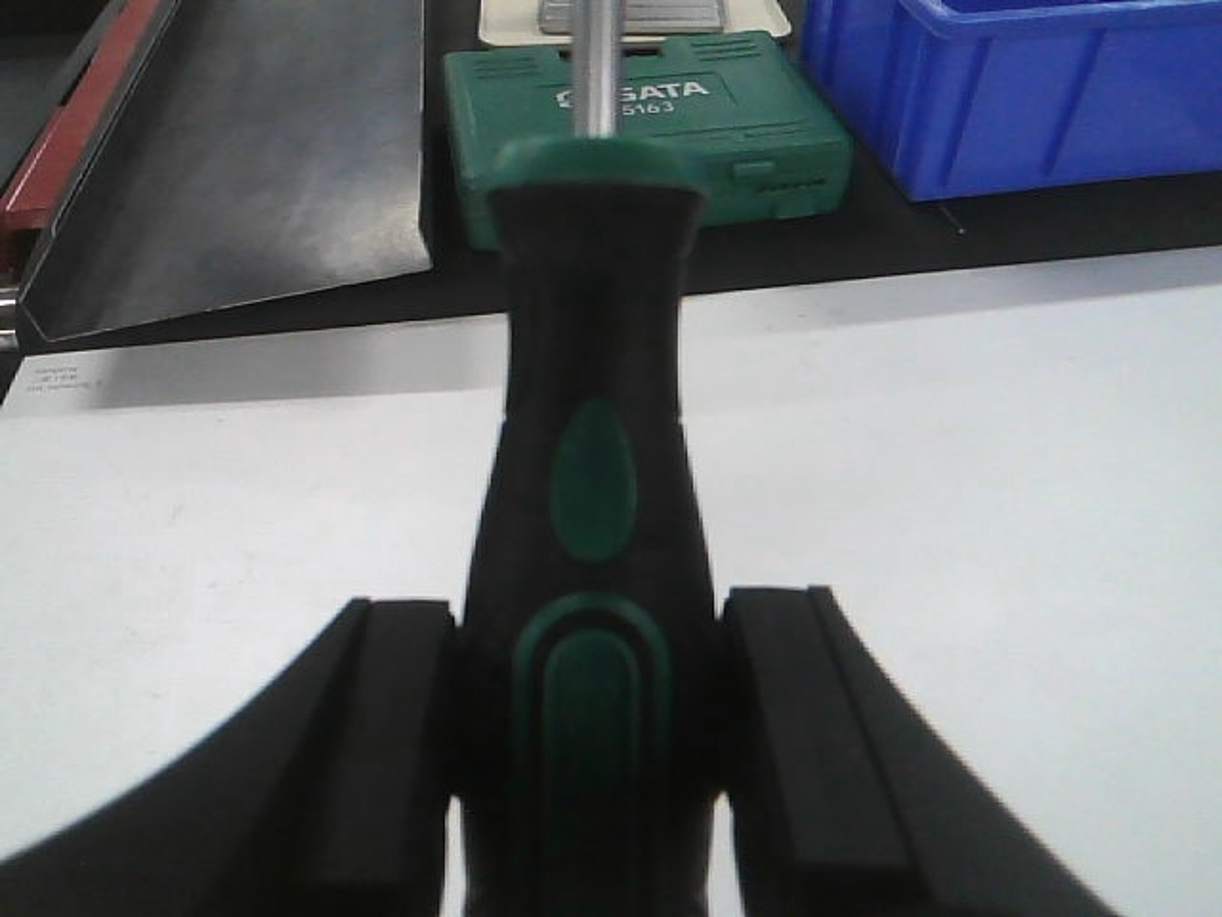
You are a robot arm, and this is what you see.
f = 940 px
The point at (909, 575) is 0.0 centimetres above the table.
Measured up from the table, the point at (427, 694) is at 41.2 centimetres.
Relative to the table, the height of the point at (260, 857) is 42.3 centimetres.
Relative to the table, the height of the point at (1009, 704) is 0.0 centimetres.
